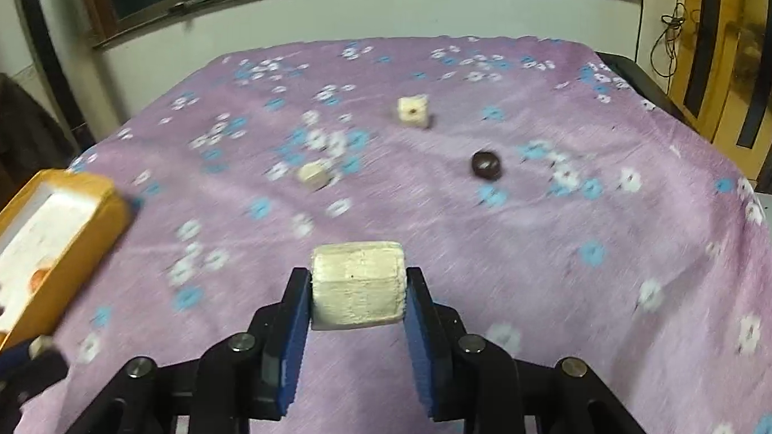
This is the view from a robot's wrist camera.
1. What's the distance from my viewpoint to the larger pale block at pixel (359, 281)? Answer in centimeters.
10.9 cm
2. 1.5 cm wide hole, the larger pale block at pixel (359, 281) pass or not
no
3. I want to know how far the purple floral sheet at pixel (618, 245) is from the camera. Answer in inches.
7.8 in
